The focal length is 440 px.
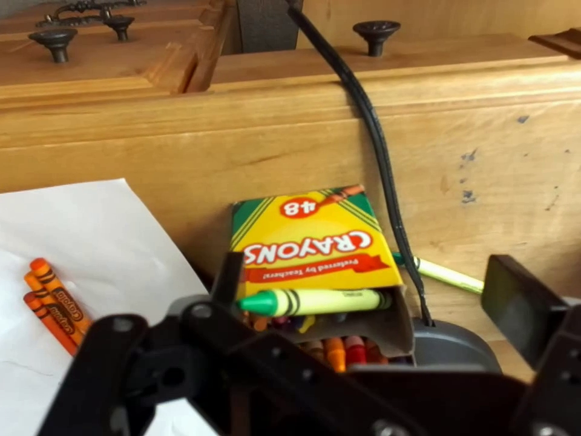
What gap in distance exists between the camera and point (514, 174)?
10.04 inches

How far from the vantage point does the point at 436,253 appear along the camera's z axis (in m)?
0.28

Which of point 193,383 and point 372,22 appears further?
point 372,22

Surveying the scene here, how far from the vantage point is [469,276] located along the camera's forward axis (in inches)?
11.58

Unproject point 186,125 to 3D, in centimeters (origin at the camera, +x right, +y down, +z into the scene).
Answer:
(-5.4, -4.8, 22.8)

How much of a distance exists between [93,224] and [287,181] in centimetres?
10.4

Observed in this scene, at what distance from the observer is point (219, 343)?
0.328 feet

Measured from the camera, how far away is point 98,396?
0.08m

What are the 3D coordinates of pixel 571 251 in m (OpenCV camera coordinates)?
(0.179, 0.021, 0.289)

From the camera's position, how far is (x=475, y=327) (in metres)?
0.32

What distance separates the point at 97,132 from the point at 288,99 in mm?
100

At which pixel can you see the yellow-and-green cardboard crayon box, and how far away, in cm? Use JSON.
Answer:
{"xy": [306, 232], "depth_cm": 21.6}

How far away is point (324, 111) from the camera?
23.0 cm

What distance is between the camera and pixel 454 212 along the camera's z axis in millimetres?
266

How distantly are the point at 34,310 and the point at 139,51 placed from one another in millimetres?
192

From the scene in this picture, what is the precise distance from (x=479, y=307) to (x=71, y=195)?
26.6cm

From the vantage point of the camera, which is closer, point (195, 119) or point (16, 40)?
point (195, 119)

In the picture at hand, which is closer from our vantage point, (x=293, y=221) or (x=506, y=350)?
(x=293, y=221)
